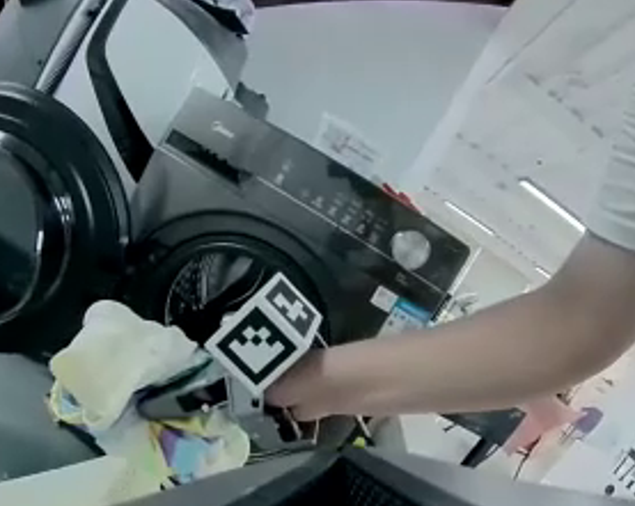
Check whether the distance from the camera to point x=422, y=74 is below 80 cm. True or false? false
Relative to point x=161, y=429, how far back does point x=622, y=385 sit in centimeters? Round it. 326 cm
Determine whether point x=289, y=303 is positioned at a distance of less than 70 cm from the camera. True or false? true
